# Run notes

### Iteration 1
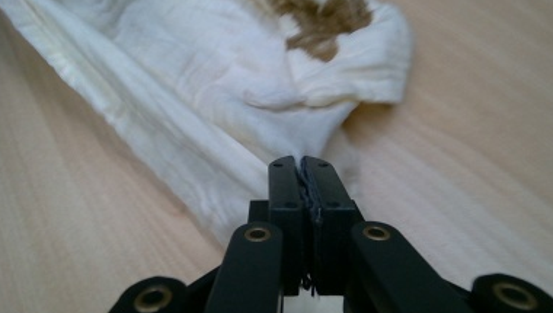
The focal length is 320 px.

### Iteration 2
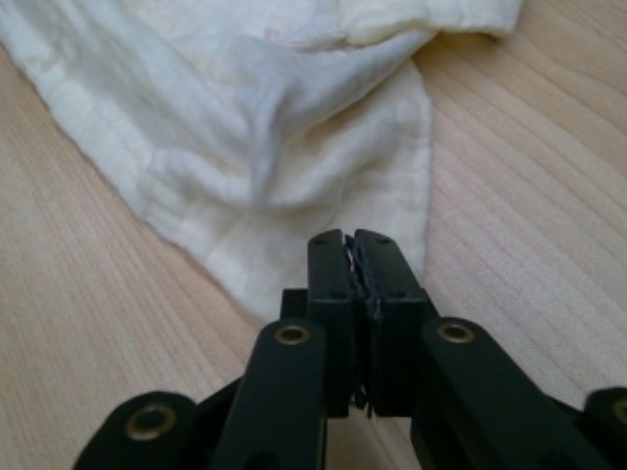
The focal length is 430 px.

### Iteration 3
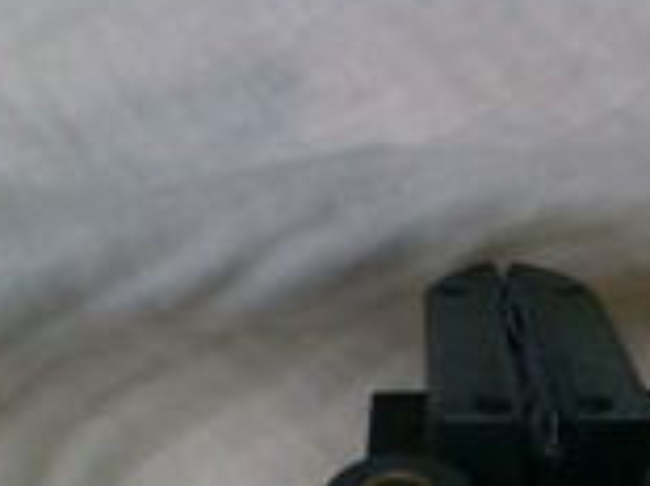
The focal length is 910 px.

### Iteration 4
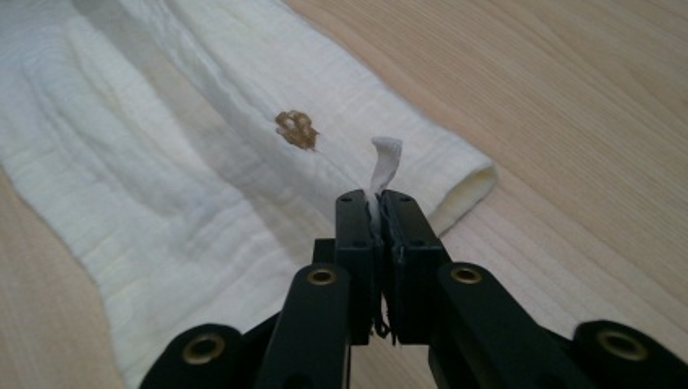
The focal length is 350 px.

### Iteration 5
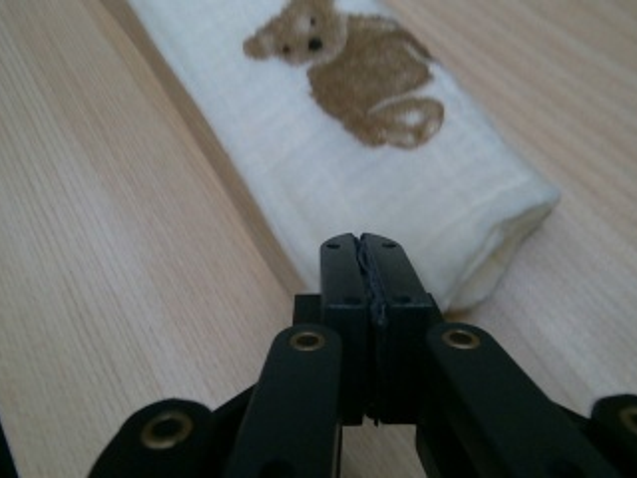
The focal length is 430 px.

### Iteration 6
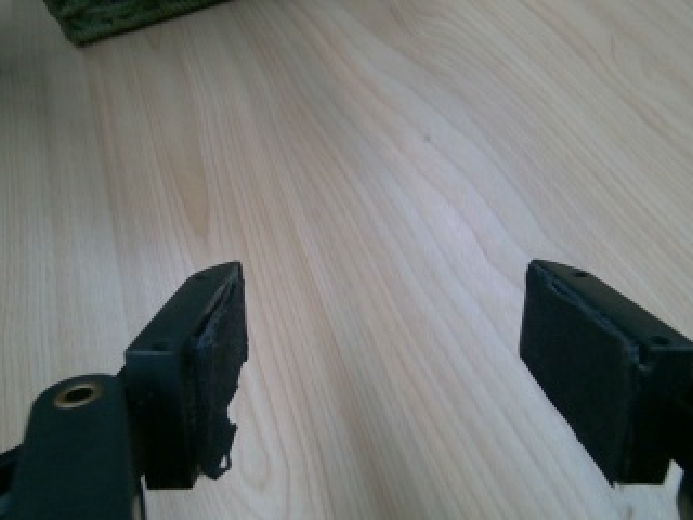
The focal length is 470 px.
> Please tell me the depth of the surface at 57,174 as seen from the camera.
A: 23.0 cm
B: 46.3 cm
A
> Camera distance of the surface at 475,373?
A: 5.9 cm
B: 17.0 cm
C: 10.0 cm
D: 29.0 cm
B
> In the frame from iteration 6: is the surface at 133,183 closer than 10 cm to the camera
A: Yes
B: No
B
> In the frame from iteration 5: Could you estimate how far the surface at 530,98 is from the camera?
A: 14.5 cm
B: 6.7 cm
A
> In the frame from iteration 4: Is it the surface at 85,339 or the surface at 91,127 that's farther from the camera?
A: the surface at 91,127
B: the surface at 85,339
A
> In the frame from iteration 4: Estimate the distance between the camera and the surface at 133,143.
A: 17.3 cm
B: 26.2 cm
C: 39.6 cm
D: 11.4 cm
A
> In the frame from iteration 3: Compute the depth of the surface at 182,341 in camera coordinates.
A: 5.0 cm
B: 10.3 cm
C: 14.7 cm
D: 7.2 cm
B
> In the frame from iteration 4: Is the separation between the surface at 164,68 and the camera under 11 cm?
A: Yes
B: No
B
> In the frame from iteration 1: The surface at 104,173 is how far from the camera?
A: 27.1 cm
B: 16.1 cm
B
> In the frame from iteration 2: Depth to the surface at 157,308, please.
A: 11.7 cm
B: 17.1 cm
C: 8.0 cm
A
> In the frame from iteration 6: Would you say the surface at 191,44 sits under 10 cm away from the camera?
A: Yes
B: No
B
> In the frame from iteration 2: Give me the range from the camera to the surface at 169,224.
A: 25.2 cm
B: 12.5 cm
B
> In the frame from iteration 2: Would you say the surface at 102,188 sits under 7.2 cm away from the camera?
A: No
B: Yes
A
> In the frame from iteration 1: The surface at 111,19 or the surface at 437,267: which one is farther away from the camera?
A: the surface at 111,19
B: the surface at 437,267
A
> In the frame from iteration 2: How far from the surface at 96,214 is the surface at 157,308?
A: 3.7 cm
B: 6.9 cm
A
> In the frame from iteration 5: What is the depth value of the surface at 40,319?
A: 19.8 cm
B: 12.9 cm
B
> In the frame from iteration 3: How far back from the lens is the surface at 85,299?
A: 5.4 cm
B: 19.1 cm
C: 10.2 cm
C
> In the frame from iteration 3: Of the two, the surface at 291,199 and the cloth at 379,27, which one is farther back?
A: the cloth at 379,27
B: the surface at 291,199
A
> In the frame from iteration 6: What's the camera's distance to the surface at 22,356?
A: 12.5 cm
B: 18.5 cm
B
